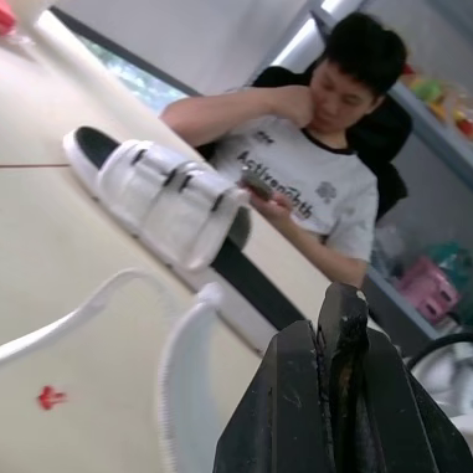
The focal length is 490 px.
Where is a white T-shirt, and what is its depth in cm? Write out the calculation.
Position in the image: (330, 186)
Edges: (237, 128), (374, 222)
Size in pixels = √((374 - 237)² + (222 - 128)²) = 166 px
Physical size ≈ 38.6 cm
Distance from the camera = focal length · physical size / size in pixels = 490 · 38.6 / 166 = 113.9 cm
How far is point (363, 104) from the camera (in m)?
1.060
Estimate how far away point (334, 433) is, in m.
0.071
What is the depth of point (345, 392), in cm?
7.3
